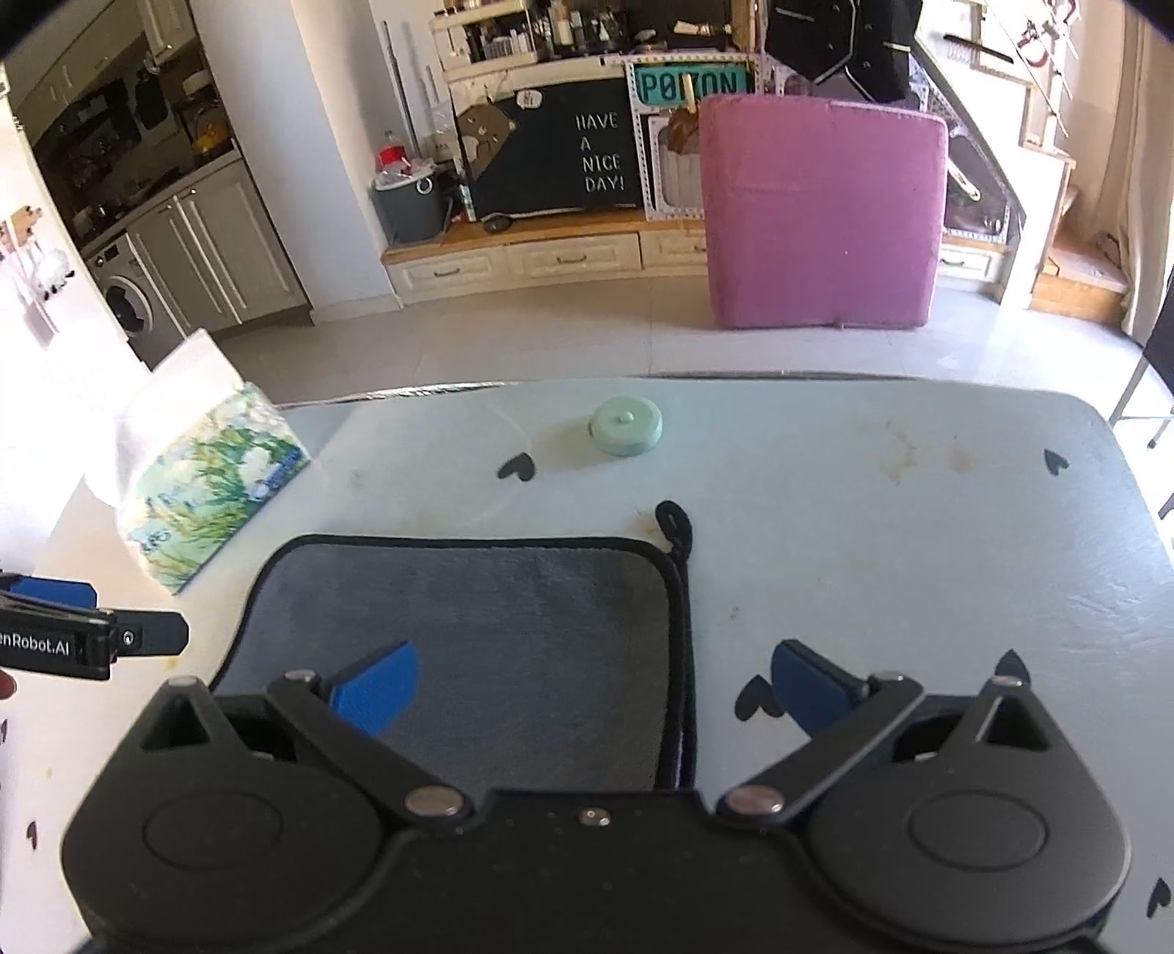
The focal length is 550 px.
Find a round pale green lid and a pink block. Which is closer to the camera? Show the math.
Round pale green lid: pixel (628, 428), depth: about 37.4 cm
Pink block: pixel (821, 213), depth: about 131.0 cm
Depths: 37.4 < 131.0
Closer: round pale green lid
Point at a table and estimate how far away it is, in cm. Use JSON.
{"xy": [916, 529], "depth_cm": 30.7}
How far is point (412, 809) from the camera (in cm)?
5.3
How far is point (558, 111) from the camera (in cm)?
141.9
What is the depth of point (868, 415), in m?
0.369
